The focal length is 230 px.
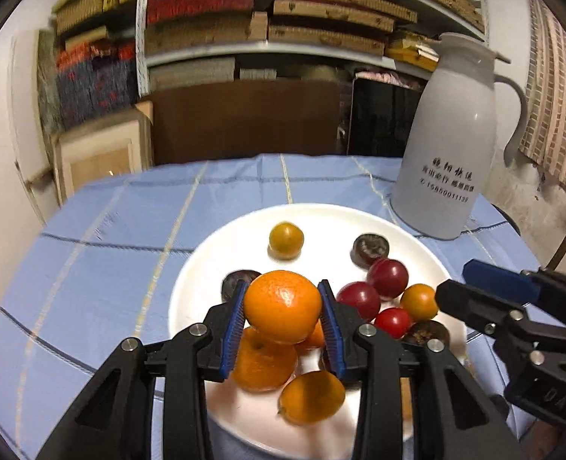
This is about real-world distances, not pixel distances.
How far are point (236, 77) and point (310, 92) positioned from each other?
33.4 centimetres

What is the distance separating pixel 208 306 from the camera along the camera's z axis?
7.33 inches

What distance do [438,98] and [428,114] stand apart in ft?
0.096

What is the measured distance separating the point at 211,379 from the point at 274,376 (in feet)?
0.244

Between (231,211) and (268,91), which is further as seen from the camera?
(268,91)

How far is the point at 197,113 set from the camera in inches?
33.18

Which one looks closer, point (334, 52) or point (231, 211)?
point (231, 211)

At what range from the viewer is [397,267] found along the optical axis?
18.6 centimetres

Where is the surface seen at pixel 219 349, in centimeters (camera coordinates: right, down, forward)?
(-2.2, 4.1, 7.0)

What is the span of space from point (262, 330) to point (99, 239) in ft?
1.003

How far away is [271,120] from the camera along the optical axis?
918 millimetres

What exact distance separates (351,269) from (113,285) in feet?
0.872

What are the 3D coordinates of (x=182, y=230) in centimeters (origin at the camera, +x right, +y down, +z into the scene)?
(-13.2, 0.1, 28.3)

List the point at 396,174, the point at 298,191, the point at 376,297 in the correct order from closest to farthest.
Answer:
the point at 376,297, the point at 298,191, the point at 396,174

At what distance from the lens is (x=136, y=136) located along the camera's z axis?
0.794 m

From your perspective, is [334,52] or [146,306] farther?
[334,52]

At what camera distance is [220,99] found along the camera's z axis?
83.3cm

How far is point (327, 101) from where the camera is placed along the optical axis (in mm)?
896

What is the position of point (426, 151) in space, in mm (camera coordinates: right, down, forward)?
(190, -104, 252)

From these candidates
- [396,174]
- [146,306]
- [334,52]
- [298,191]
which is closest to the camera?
[146,306]

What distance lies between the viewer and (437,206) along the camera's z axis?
26.8 centimetres

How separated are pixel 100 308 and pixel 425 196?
42.4 cm

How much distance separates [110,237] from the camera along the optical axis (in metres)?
0.263
